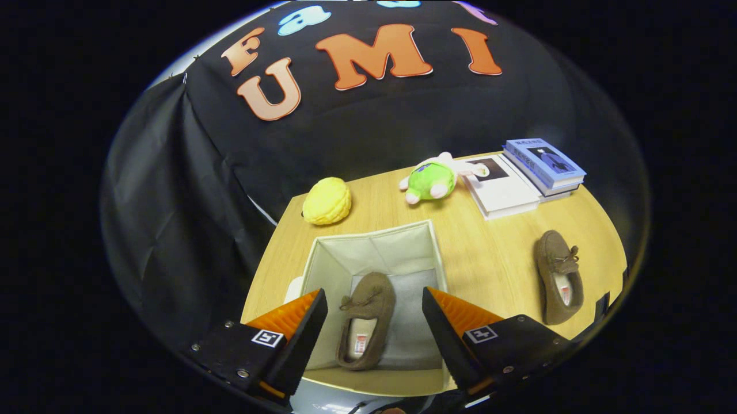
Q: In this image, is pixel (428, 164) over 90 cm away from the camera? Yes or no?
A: No.
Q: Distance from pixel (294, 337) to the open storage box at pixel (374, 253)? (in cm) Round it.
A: 24
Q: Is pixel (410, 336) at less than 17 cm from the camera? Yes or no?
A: No.
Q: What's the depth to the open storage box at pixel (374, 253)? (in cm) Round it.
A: 31
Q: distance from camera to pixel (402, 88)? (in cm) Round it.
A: 52
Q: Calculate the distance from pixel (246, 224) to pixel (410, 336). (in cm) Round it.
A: 97
